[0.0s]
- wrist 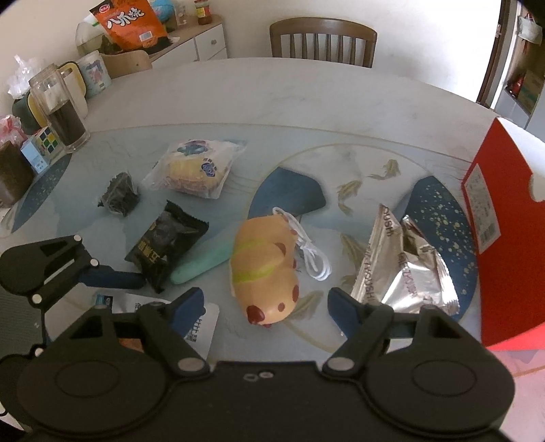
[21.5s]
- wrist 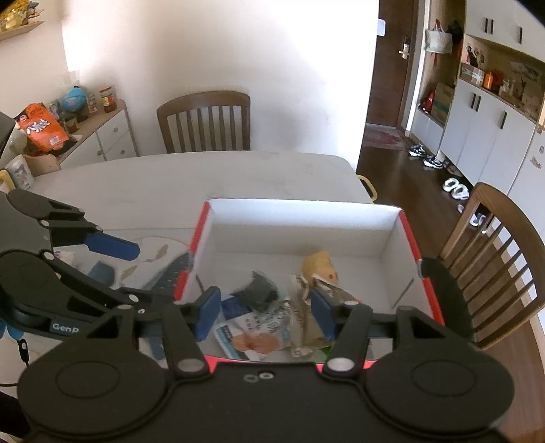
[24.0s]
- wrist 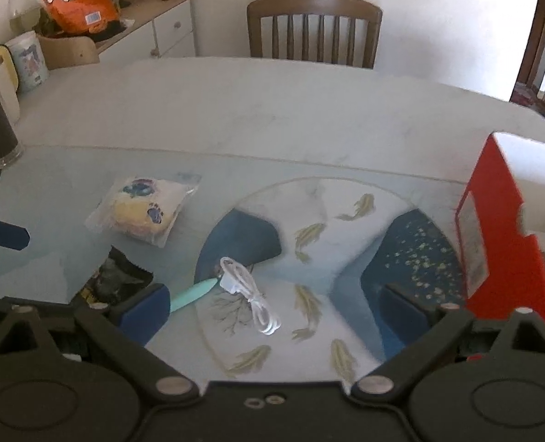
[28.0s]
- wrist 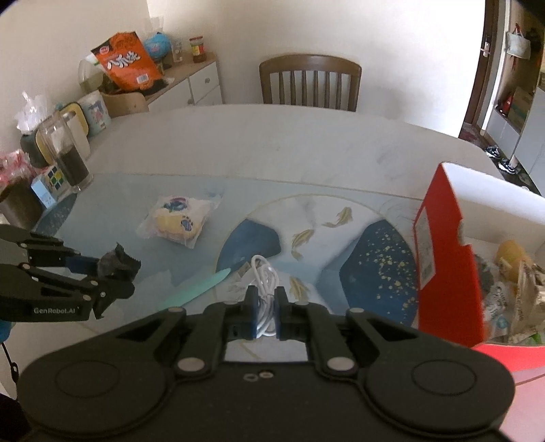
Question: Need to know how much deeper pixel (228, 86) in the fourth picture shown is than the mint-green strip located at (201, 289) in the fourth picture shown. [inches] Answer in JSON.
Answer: {"value_in": 34.8}

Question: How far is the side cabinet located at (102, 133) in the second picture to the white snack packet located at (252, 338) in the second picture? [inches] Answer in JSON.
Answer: {"value_in": 46.0}

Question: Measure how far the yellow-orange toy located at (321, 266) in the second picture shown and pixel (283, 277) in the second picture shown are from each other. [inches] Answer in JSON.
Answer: {"value_in": 2.9}

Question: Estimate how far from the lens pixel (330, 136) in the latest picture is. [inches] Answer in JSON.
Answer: {"value_in": 18.7}

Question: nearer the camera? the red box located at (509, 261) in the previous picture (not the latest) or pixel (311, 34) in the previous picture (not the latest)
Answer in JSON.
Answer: {"value": "red box located at (509, 261) in the previous picture (not the latest)"}

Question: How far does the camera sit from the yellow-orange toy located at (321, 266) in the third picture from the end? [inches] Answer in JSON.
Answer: {"value_in": 13.1}

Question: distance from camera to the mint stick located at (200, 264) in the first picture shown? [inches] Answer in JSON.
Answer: {"value_in": 8.4}

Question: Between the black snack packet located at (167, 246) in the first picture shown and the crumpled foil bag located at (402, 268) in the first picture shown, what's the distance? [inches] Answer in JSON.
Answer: {"value_in": 7.1}

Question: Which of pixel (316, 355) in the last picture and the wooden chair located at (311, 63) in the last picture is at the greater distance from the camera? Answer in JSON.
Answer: {"value": "wooden chair located at (311, 63) in the last picture"}

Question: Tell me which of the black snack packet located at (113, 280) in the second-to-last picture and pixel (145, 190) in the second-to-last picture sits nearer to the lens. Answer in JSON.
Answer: {"value": "black snack packet located at (113, 280) in the second-to-last picture"}

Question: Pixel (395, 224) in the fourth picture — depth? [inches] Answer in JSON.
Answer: {"value_in": 12.7}

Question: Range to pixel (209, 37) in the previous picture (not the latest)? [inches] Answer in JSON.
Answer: {"value_in": 46.8}

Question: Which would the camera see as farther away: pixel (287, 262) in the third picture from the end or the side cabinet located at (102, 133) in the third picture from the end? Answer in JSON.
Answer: {"value": "side cabinet located at (102, 133) in the third picture from the end"}

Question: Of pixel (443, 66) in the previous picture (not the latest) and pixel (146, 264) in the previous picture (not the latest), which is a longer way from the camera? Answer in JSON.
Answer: {"value": "pixel (443, 66) in the previous picture (not the latest)"}

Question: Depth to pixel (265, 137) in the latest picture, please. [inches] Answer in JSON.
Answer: {"value_in": 19.1}

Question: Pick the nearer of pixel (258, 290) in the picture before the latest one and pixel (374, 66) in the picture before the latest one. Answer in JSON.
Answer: {"value": "pixel (258, 290) in the picture before the latest one"}

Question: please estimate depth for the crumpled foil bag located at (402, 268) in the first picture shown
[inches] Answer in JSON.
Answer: {"value_in": 6.1}

